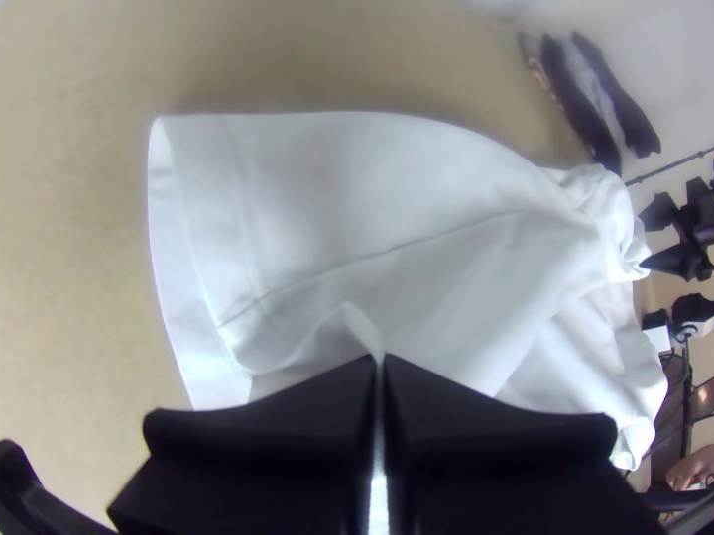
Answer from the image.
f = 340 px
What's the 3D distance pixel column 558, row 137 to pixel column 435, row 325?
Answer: Around 0.434 metres, point to point.
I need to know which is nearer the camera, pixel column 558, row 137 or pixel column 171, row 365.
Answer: It's pixel column 171, row 365.
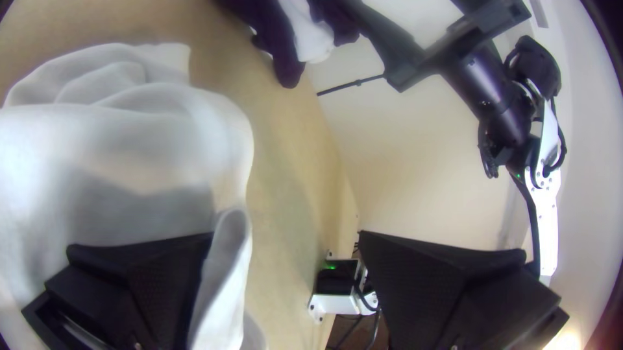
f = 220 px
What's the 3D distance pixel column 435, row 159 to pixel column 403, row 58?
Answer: Around 1.067 metres, point to point.
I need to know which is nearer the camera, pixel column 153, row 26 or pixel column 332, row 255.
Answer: It's pixel column 153, row 26.
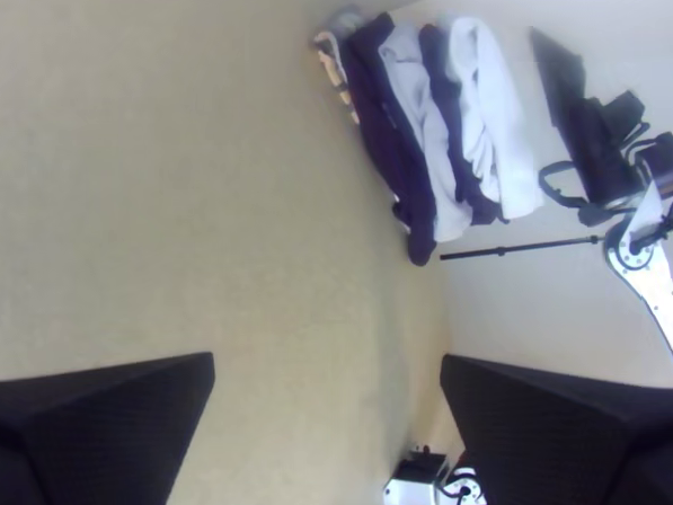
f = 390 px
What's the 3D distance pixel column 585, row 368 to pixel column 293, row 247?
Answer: Around 1.279 metres, point to point.
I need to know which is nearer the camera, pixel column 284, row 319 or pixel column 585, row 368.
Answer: It's pixel column 284, row 319.
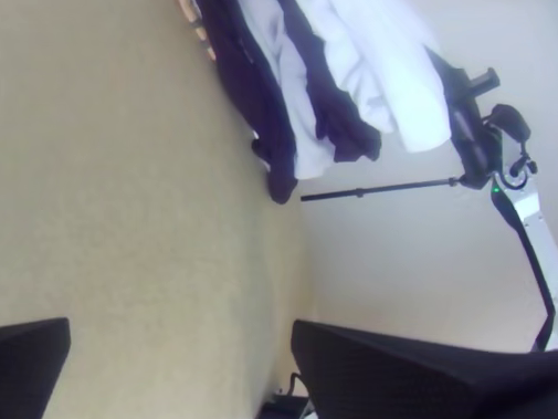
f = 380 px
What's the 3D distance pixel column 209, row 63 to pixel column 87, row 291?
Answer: Around 0.303 metres, point to point.
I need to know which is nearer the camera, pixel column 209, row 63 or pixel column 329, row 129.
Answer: It's pixel column 209, row 63.
